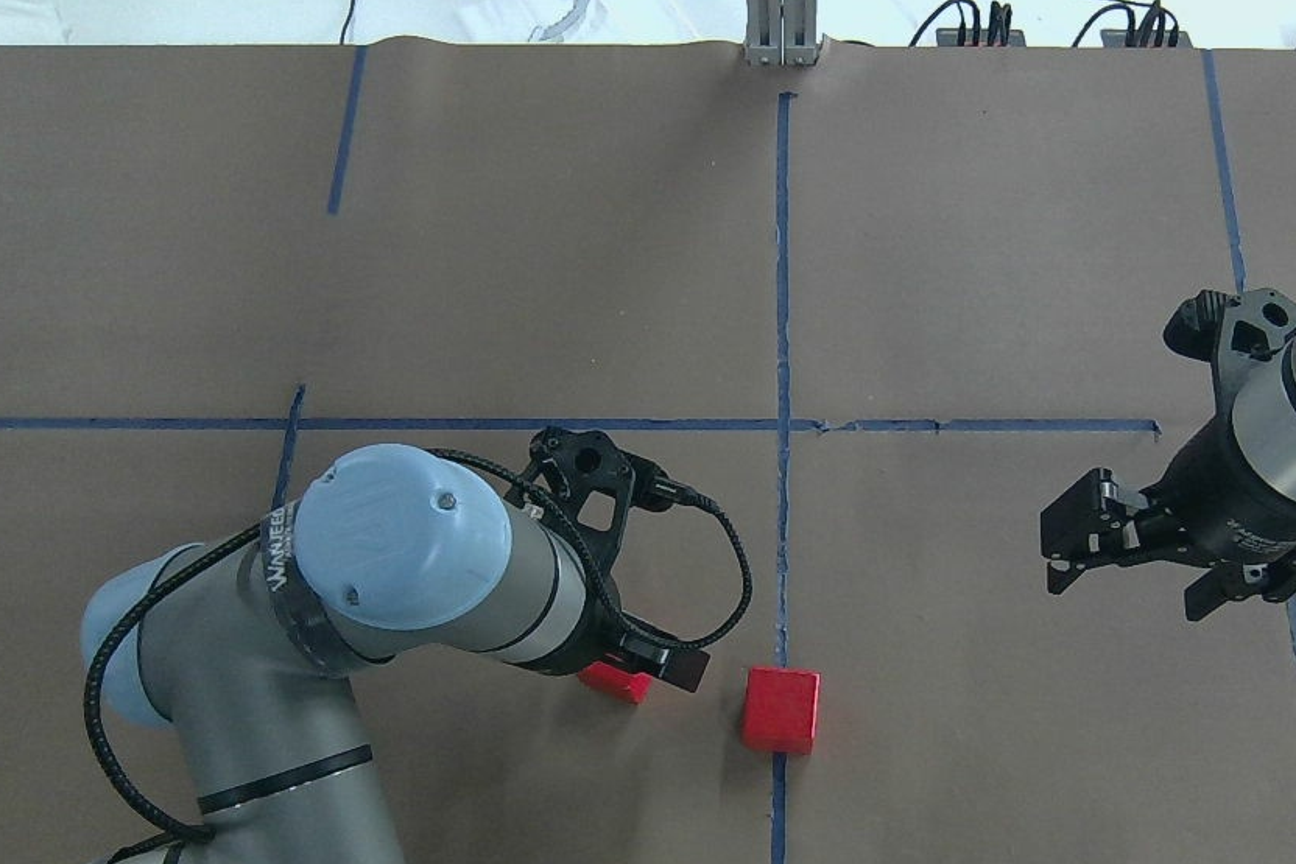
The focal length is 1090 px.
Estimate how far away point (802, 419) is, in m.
0.897
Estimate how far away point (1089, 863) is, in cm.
77.8
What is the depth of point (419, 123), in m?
0.996
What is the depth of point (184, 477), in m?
0.880
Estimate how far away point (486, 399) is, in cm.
90.2
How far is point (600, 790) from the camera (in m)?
0.793
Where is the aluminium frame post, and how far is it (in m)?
(778, 30), 0.993 m
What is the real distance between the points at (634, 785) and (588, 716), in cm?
6.3
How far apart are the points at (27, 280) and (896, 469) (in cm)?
76.5
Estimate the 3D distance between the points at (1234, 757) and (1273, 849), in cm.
6.9
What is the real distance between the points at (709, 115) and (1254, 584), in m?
0.673
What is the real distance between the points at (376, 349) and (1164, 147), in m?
0.724
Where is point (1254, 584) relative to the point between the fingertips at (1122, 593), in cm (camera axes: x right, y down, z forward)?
6.6, -0.7, -3.8
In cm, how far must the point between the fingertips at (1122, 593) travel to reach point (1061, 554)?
8.4
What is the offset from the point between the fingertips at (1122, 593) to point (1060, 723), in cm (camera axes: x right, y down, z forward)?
-0.4, 10.2, 14.6
